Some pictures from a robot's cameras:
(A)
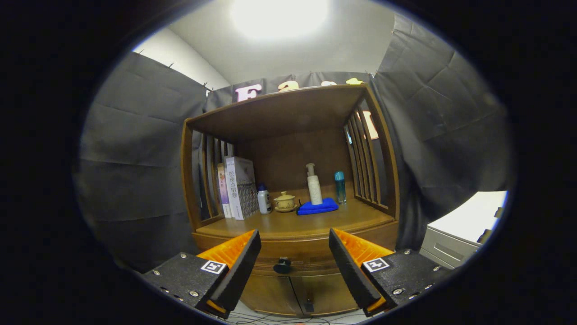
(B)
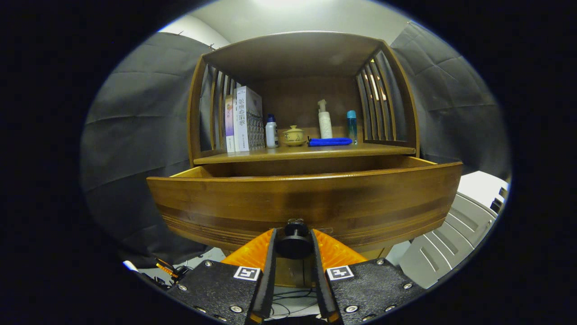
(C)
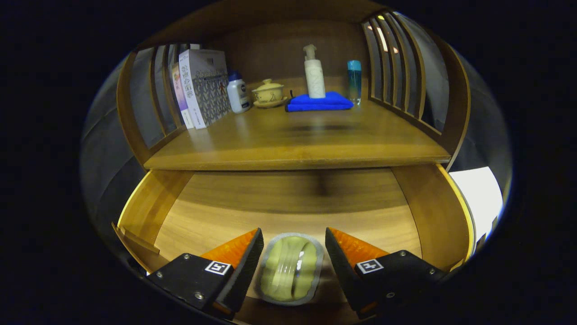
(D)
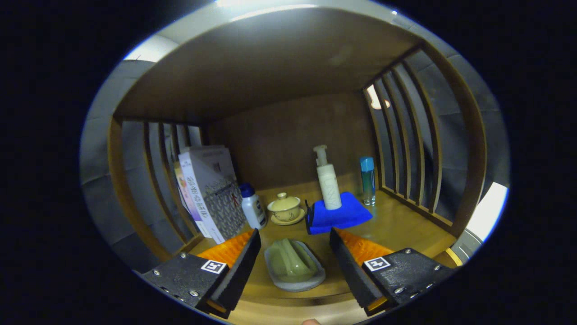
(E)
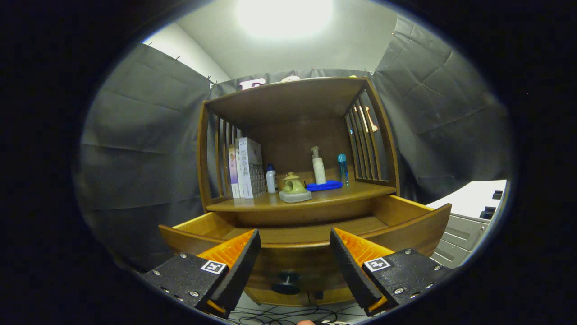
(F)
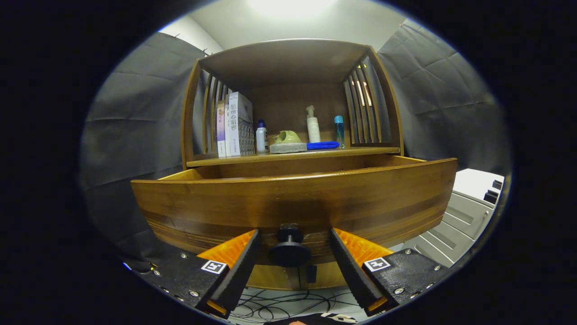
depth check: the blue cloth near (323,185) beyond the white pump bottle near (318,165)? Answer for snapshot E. No.
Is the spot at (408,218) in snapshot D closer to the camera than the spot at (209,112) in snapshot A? Yes.
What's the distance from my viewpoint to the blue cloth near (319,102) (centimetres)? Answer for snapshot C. 26.9cm.
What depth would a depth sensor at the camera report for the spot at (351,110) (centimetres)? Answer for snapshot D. 38.4cm.
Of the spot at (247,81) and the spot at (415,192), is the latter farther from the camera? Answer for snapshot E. No.
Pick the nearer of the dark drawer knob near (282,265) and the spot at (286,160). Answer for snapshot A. The dark drawer knob near (282,265).
